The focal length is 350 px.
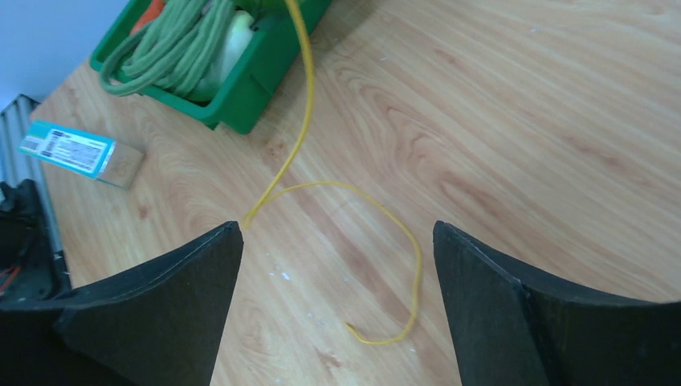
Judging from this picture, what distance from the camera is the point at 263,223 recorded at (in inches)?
12.42

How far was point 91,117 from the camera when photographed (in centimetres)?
48.4

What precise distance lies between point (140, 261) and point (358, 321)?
24.5 cm

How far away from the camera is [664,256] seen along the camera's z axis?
0.203 meters

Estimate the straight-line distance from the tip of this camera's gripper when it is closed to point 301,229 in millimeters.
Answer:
152

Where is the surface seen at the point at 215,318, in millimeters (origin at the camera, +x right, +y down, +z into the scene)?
(-42, 44, 119)

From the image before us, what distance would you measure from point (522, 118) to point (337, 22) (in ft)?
0.713

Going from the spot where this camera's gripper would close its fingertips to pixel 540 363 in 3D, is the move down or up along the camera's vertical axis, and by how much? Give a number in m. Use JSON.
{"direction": "down", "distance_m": 0.017}

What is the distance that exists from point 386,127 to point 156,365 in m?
0.256

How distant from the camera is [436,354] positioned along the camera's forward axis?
0.229 m

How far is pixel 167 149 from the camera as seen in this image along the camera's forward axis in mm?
400

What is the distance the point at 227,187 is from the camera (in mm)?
346

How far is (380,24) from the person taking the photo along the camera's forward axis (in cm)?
34.5

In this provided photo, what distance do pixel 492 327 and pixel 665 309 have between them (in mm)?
53

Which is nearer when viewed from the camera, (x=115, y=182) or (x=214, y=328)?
(x=214, y=328)

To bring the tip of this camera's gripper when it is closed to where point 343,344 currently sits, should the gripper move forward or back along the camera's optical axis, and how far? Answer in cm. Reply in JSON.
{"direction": "forward", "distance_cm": 10.4}

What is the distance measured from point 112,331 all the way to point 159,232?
12.88 inches

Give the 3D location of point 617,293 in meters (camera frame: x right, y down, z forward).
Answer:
(0.168, 0.062, 0.204)

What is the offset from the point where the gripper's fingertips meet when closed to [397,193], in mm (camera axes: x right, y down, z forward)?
(54, -16, 129)

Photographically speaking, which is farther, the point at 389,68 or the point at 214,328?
the point at 389,68

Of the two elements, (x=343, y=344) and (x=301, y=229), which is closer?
(x=343, y=344)

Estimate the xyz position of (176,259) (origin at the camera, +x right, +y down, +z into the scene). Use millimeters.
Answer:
(-47, 20, 101)

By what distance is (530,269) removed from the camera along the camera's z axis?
93mm

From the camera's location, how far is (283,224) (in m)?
0.307

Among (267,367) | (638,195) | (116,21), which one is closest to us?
(638,195)

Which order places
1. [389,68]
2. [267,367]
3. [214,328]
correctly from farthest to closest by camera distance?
[389,68]
[267,367]
[214,328]

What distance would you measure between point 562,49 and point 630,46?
0.138 ft
